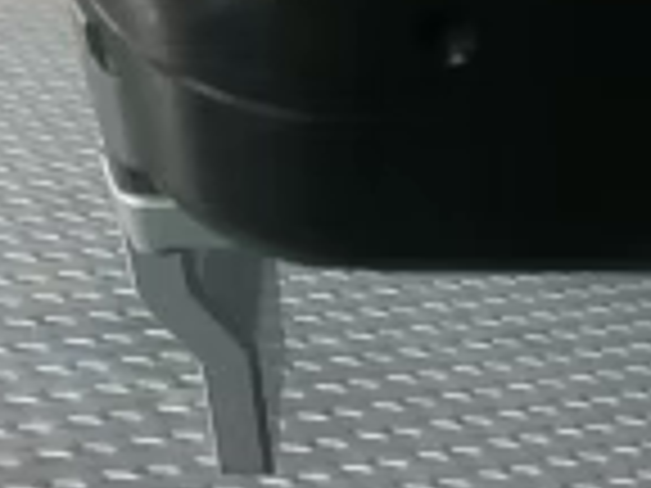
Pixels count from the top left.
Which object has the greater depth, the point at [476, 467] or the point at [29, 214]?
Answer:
the point at [29, 214]
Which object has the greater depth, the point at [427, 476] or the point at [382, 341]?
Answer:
the point at [382, 341]
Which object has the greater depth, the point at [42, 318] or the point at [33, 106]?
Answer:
the point at [33, 106]
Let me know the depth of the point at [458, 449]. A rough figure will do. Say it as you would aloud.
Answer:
forty-three centimetres
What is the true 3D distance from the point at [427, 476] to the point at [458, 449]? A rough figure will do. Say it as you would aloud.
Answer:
two centimetres
